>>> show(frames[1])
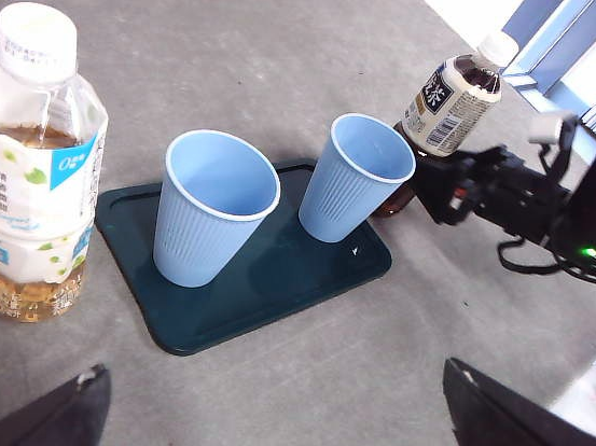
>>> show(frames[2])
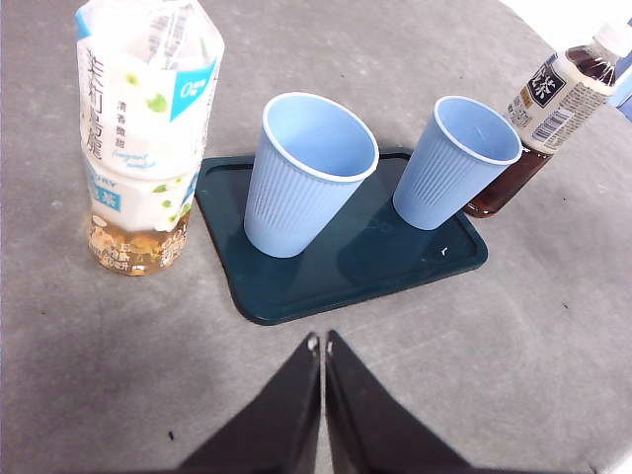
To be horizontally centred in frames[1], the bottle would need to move right.
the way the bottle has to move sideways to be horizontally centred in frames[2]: left.
